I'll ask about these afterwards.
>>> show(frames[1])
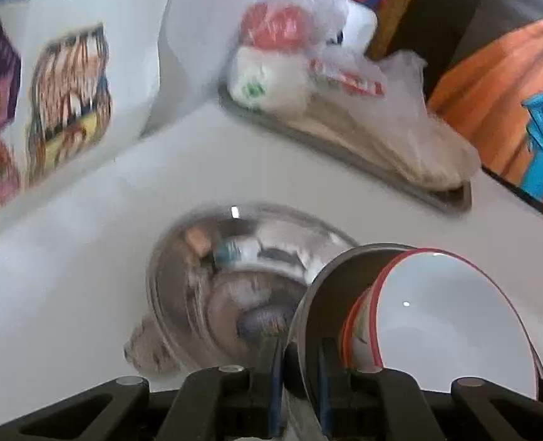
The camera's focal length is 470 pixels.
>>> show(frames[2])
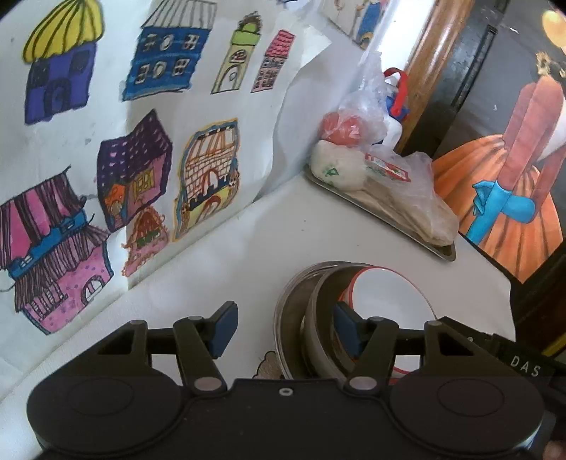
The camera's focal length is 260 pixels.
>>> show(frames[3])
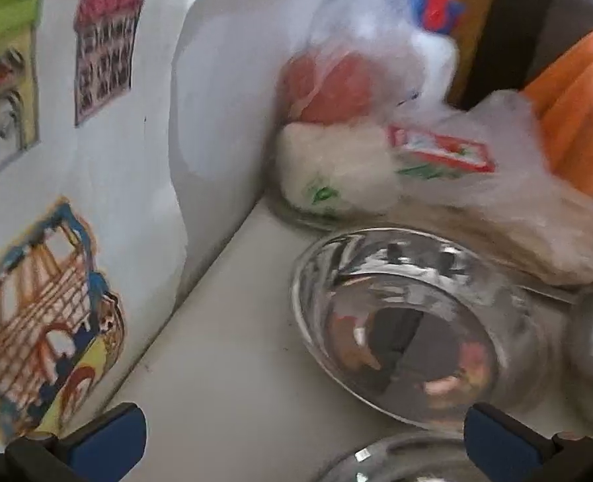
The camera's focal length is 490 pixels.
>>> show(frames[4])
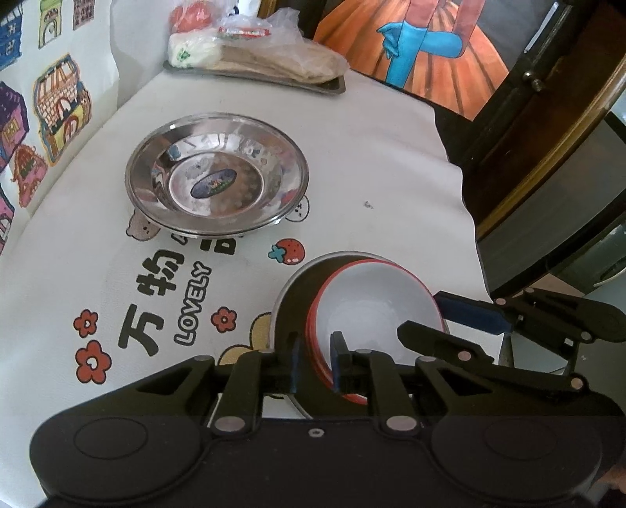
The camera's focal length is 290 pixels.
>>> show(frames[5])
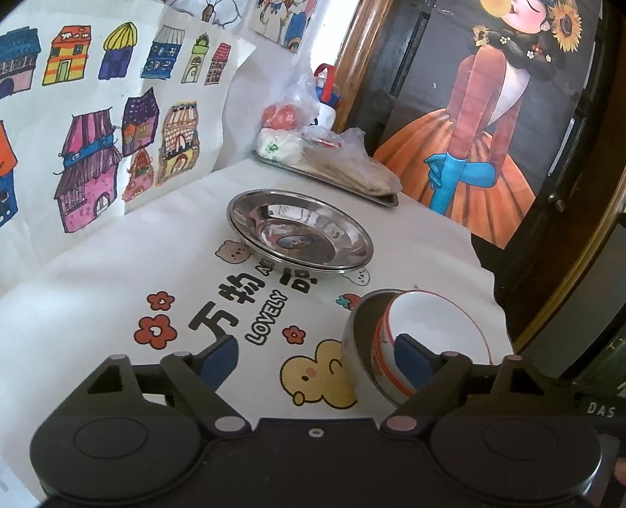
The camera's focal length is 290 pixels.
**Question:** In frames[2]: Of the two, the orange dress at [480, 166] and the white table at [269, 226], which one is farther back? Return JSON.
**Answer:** {"result": "orange dress"}

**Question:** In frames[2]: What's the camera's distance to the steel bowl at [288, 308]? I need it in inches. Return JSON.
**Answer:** {"result_in": 7.9}

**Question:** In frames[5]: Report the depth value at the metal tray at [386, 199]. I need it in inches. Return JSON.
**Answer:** {"result_in": 22.5}

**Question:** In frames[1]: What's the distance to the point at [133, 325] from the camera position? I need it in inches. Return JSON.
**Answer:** {"result_in": 10.4}

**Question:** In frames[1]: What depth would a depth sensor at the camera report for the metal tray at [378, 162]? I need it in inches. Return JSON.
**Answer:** {"result_in": 19.4}

